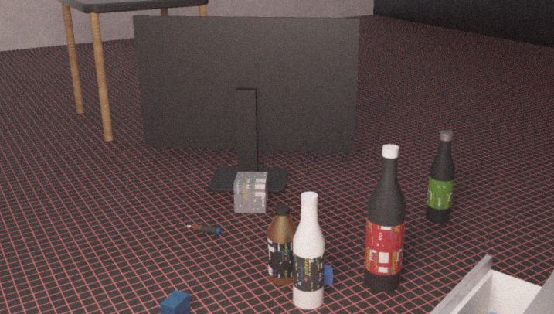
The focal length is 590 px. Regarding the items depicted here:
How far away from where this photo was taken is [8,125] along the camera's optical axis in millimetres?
2228

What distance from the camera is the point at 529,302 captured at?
101.6cm

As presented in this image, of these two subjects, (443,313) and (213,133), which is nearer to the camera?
(443,313)

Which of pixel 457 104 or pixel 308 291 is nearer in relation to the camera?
pixel 308 291

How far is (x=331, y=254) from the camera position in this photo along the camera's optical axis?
1.34 meters

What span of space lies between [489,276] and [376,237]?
22.5 centimetres

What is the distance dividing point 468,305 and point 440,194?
1.641ft

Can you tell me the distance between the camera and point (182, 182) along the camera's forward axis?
1.72m

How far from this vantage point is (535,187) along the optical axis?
1.67 metres

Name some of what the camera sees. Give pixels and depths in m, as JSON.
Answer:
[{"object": "box", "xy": [251, 192], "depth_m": 1.518}, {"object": "monitor", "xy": [248, 87], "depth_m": 1.625}, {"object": "marker", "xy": [207, 229], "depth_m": 1.430}]

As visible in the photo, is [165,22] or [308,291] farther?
[165,22]

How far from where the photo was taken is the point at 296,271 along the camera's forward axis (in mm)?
1133

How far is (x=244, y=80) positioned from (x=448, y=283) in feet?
2.49

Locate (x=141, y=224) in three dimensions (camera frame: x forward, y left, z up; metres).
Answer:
(1.486, 0.337, -0.169)

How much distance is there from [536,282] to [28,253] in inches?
43.96

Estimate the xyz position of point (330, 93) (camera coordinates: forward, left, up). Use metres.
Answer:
(1.611, -0.145, 0.171)

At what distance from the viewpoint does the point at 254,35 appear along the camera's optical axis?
1573 millimetres

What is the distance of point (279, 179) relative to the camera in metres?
1.72
